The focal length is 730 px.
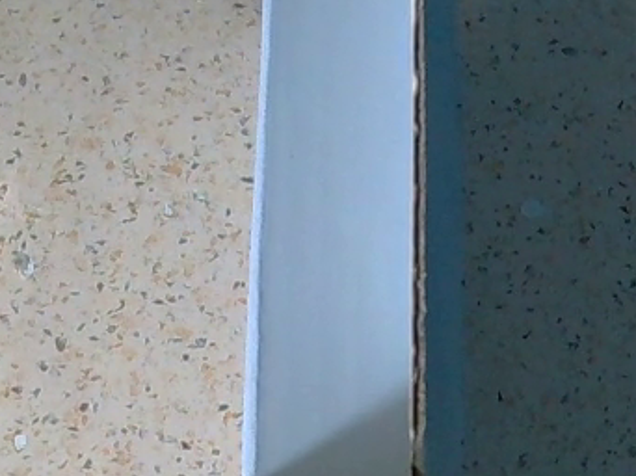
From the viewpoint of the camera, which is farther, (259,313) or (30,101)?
(30,101)

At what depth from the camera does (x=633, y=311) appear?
0.23 meters

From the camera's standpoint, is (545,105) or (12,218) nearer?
(12,218)

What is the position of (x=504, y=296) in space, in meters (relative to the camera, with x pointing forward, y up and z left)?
(0.231, -0.019, -0.060)

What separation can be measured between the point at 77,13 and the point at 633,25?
199 mm

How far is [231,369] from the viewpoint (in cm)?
21.9

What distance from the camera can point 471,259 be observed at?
0.769 ft

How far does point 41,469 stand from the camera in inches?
8.15

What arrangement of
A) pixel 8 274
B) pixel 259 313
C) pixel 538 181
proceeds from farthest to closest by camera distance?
pixel 538 181 > pixel 8 274 > pixel 259 313

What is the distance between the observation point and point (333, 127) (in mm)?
93

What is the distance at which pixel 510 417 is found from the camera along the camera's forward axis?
0.22 metres

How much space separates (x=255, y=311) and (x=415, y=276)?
0.067ft

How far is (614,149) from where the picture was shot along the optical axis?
0.823 ft

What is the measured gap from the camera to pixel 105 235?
0.757 feet

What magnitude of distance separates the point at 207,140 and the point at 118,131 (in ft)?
0.10

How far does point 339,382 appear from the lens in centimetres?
8.2

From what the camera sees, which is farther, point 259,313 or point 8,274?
point 8,274

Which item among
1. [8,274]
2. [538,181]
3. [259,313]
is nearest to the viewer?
[259,313]

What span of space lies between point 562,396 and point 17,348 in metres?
0.17

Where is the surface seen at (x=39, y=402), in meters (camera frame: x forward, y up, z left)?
(0.213, -0.048, 0.082)

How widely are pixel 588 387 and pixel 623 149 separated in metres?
0.09

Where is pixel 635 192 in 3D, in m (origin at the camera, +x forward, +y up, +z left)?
(0.246, 0.015, -0.108)

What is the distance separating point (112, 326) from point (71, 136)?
0.214 feet
